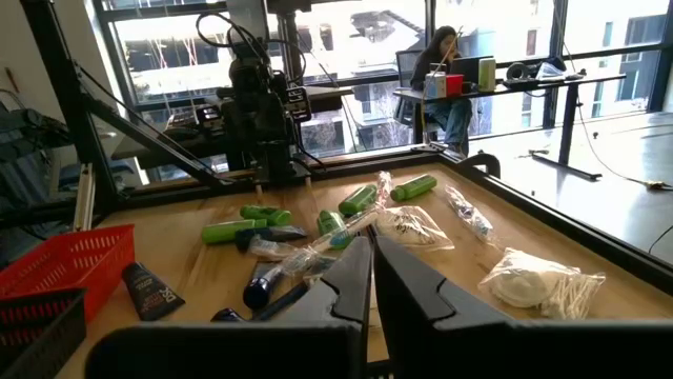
If the white packet seen at (405, 222) were slid left in the camera's view with the gripper held still, would the two get closer?
Answer:
Yes.
Would a gripper entering from the right border of the photo reach the black basket seen at (43, 316) sooner than one entering from the left border?
Answer:
No.
